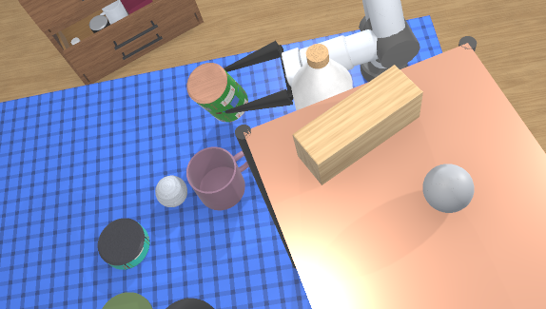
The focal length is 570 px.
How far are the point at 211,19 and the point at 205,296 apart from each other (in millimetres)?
1512

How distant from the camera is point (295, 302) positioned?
93.2cm

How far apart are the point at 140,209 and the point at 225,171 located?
17.1cm

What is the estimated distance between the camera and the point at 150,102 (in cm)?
114.9

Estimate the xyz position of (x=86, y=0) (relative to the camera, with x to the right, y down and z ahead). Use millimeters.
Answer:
(-560, -462, 1696)

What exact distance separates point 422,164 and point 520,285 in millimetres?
123

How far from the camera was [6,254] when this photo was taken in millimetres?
1047

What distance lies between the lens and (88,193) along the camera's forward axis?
1078mm

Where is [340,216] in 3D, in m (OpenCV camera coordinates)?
(0.057, 0.053, 0.497)

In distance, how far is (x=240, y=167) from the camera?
102.7cm

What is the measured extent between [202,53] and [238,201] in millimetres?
1272

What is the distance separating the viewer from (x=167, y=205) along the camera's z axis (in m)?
1.007

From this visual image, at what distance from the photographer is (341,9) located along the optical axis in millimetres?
2177

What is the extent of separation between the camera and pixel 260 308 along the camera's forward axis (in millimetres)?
936

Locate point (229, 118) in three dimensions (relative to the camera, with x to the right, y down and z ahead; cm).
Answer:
(-7.7, -6.5, 102.5)

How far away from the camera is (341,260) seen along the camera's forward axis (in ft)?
1.575
